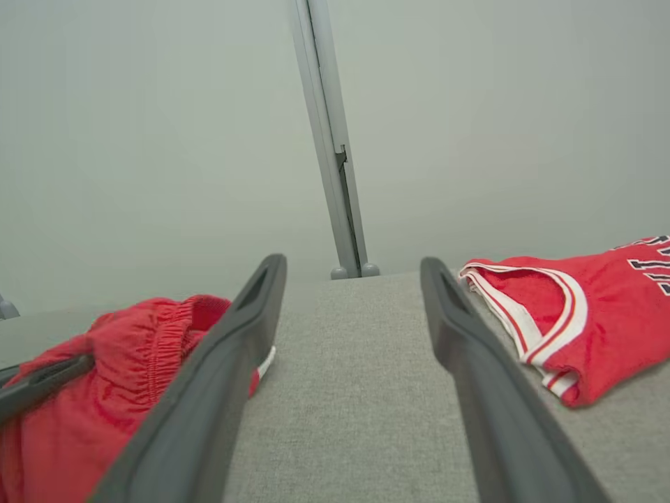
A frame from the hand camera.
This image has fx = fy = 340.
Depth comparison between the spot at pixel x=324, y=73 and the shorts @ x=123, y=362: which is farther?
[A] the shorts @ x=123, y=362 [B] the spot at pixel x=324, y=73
B
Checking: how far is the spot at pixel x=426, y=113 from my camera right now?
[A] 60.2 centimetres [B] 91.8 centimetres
A
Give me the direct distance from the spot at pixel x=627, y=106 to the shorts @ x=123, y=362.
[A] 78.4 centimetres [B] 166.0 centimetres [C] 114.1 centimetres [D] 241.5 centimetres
A
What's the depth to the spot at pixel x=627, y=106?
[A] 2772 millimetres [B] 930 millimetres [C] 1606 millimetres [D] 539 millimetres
D
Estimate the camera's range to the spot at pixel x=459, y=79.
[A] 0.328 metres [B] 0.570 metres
B
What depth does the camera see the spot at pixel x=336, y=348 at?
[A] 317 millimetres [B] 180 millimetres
A
